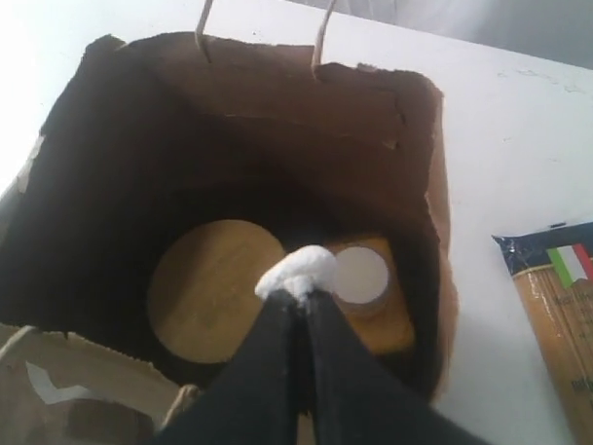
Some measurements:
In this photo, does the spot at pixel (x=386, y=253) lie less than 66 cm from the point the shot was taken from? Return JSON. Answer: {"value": true}
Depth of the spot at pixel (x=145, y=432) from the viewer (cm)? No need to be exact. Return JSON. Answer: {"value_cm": 41}
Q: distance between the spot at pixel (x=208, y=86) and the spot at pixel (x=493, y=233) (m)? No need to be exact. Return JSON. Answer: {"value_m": 0.31}
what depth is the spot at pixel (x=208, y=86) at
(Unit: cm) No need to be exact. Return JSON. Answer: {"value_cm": 28}
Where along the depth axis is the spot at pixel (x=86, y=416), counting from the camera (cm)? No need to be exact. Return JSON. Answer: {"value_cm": 35}
